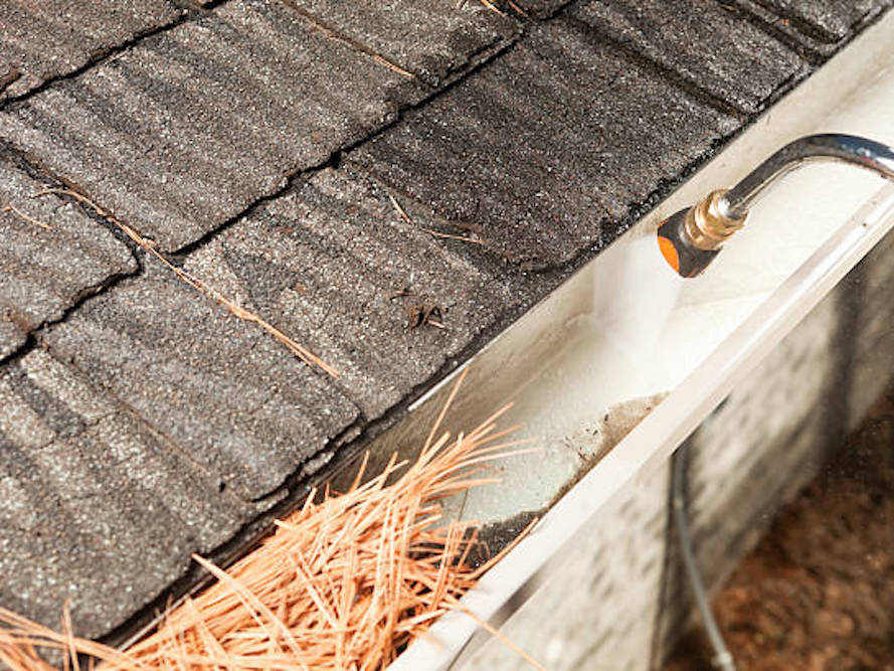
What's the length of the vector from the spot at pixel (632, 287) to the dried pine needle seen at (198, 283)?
28.0 centimeters.
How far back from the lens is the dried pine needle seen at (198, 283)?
92.2 centimeters.
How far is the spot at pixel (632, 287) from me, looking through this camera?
105.0 centimeters.
